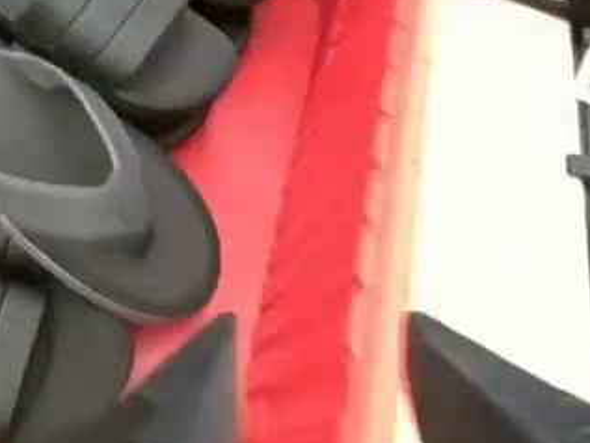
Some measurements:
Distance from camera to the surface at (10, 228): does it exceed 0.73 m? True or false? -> False.
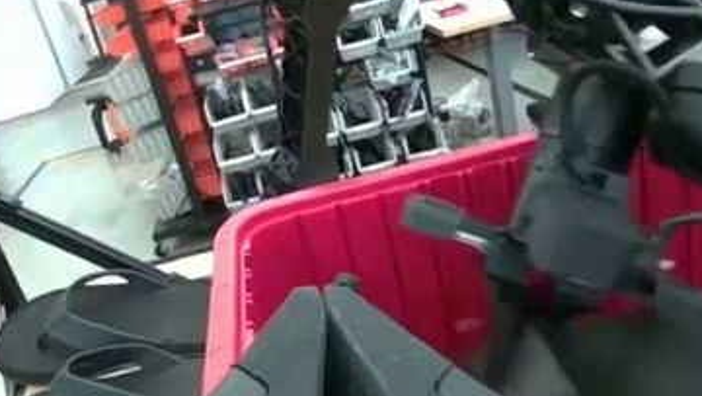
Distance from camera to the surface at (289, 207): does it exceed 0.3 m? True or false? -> True.
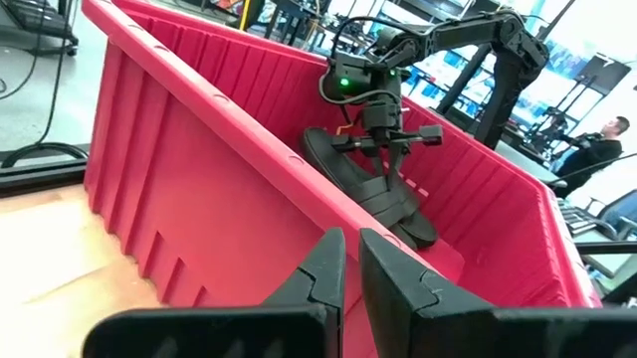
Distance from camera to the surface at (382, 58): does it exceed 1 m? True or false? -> False.
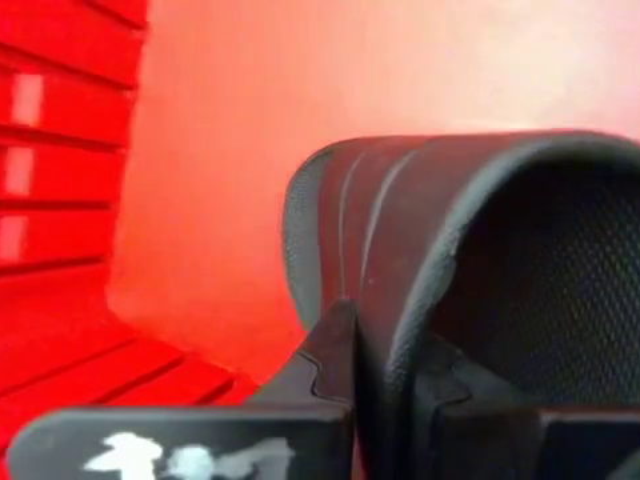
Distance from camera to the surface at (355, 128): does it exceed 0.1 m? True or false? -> True.
